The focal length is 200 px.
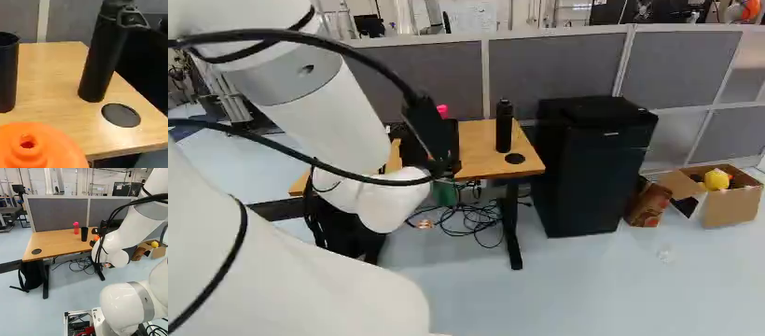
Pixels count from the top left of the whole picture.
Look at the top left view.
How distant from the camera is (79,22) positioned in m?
0.951

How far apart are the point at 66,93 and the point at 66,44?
15.20 inches

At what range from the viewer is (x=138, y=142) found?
0.468 m

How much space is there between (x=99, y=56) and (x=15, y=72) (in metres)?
0.199

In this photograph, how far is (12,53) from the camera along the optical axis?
0.384 metres

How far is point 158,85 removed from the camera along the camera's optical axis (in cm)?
82.1

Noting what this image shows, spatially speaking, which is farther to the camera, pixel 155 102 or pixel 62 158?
pixel 155 102

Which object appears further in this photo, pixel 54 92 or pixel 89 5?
pixel 89 5

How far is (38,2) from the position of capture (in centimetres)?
82.5

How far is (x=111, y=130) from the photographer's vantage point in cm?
48.7

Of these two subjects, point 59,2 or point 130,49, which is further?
point 130,49

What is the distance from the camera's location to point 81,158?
101mm

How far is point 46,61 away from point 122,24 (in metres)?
0.364

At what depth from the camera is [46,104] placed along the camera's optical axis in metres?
0.515

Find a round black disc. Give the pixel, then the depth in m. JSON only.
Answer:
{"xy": [121, 115], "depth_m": 0.539}

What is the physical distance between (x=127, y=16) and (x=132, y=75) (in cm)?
52.4

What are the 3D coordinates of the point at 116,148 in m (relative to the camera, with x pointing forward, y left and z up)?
(0.438, -0.068, -0.135)

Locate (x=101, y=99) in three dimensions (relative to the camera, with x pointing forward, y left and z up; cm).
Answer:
(57.4, -4.5, -4.3)
